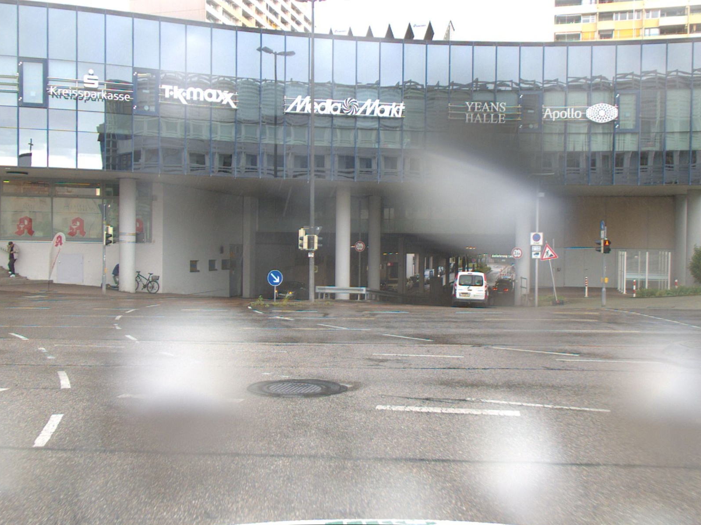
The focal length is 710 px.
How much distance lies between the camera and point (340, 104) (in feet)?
115

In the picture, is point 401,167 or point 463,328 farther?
point 401,167

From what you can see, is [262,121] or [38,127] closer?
[38,127]

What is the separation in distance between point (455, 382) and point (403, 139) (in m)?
28.0

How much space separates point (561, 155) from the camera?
119ft

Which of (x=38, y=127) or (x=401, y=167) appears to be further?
(x=401, y=167)

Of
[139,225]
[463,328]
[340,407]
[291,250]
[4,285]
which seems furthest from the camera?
[291,250]

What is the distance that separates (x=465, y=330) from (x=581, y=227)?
101 ft

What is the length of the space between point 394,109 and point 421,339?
23.5m

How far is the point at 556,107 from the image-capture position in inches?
1430

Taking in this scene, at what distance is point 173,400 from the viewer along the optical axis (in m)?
7.72

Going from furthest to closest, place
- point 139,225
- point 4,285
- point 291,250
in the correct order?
point 291,250 → point 139,225 → point 4,285

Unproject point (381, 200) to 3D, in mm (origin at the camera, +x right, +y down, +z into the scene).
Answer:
(2057, -3908, 46663)

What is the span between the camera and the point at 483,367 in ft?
33.7

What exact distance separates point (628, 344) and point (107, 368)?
29.1 feet

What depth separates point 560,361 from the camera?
10863mm

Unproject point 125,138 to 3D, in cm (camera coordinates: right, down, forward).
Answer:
(-1030, -544, 3230)

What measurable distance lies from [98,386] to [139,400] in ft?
3.63

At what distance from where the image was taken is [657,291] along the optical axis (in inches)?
1365

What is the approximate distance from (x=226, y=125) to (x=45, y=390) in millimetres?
27113

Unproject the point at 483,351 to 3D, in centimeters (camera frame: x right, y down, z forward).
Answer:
(225, 143, 1198)

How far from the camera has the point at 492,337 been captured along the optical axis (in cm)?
1407

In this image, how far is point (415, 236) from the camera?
2212 inches
